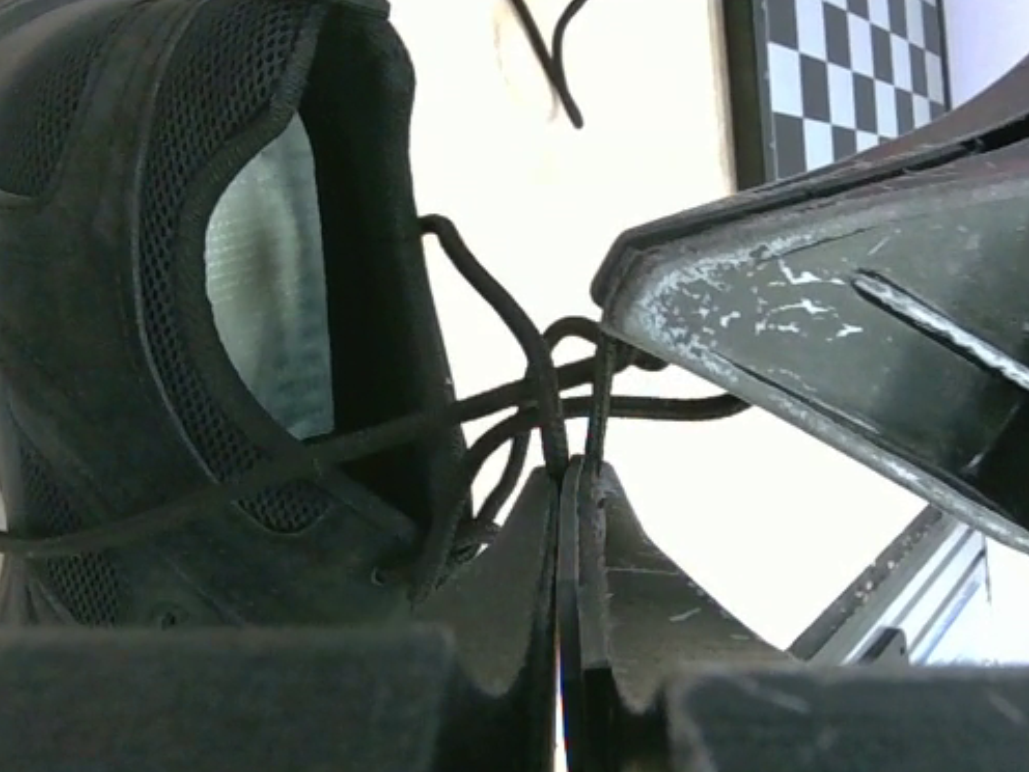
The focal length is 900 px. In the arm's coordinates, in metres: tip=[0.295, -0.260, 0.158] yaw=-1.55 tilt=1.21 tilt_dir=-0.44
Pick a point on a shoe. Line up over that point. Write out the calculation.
Shoe: at (148, 223)
Going straight down, the gripper lands at: (426, 482)
Gap right in the image ≈ -0.050 m
Gap up in the image ≈ 0.043 m
Image right, in the arm's axes = (cos(yaw), sin(yaw)) = (cos(-1.55), sin(-1.55)) = (0.021, -1.000)
Image up, in the arm's axes = (-sin(yaw), cos(yaw)) = (1.000, 0.021)
Move = gap right × image right + gap up × image up = -0.050 × (0.021, -1.000) + 0.043 × (1.000, 0.021) = (0.042, 0.051) m
New position = tip + move = (0.295, -0.260) + (0.042, 0.051) = (0.337, -0.209) m
Distance to move = √(0.042² + 0.051²) = 0.066 m
Lined up to begin with (within 0.02 m)? 0.066 ≥ 0.02, so no
